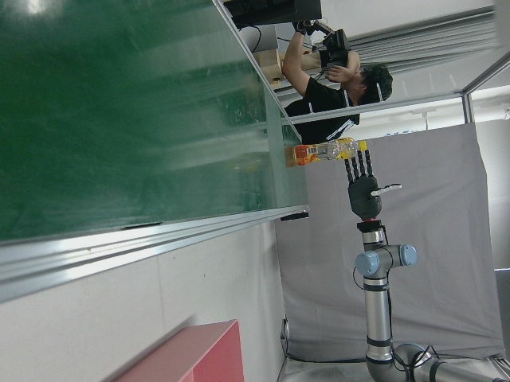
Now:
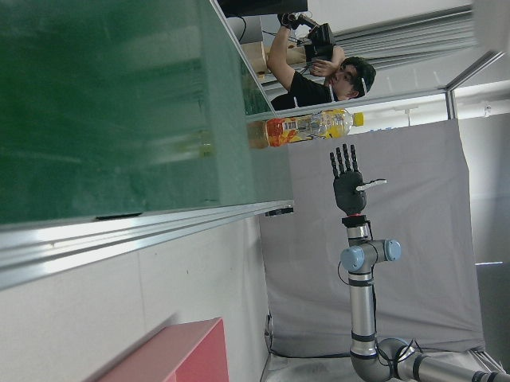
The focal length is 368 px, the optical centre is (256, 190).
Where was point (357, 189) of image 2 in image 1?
[372, 194]
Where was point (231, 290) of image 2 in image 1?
[247, 293]
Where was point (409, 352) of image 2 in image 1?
[425, 357]
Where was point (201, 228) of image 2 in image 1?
[216, 234]
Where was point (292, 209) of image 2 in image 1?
[307, 214]
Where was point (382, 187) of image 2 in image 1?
[397, 192]
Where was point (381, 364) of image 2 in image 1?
[397, 369]
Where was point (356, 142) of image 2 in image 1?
[371, 147]
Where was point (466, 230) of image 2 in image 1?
[485, 235]
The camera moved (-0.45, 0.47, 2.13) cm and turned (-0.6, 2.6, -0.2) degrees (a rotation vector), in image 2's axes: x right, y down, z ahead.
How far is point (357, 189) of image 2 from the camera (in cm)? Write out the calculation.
Same point in image 1: (372, 194)
Lens distortion: small
Corrected for the turn = (372, 194) rotated by (0.6, -2.6, 0.2) degrees = (354, 190)
Shift in x = 354 - 357 = -3 px, too small to triangulate
Estimated depth ≈ 133.1 cm
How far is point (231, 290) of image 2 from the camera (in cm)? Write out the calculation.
Same point in image 1: (247, 293)
Lens distortion: small
Corrected for the turn = (247, 293) rotated by (0.6, -2.6, 0.2) degrees = (230, 289)
Shift in x = 230 - 231 = -1 px, too small to triangulate
Estimated depth ≈ 113.9 cm
